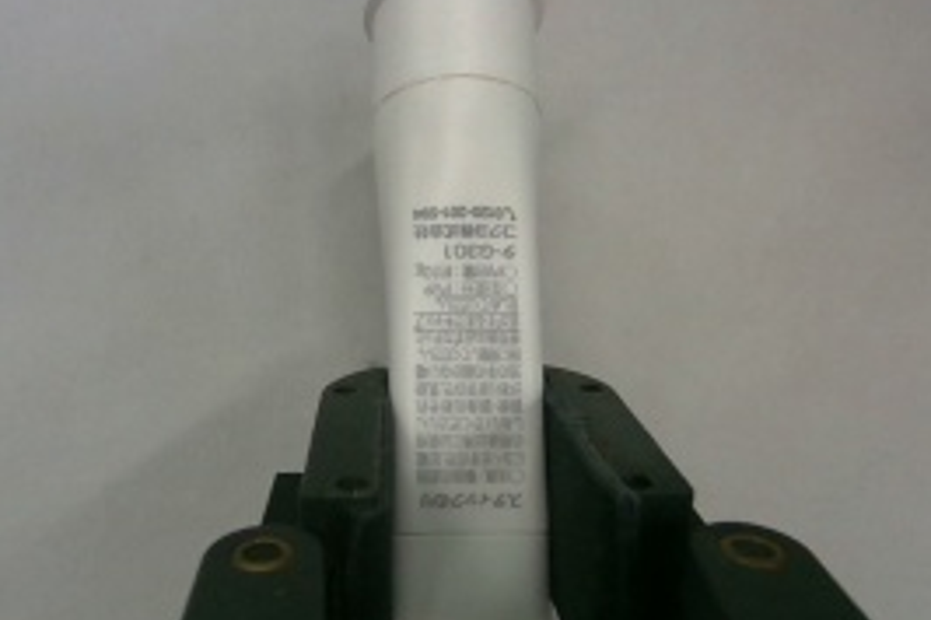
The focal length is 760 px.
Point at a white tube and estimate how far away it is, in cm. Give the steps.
Location: (463, 310)
Opposite edges: (385, 297), (536, 293)
Span in pixels = sqrt((536 - 385)**2 + (297 - 293)**2) = 151 px
Actual span ~ 1.7 cm
Distance = focal length * actual span / span in pixels = 760 * 1.7 / 151 = 8.6 cm
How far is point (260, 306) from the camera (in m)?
0.125
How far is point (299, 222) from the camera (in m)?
0.131
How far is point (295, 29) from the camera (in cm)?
14.4
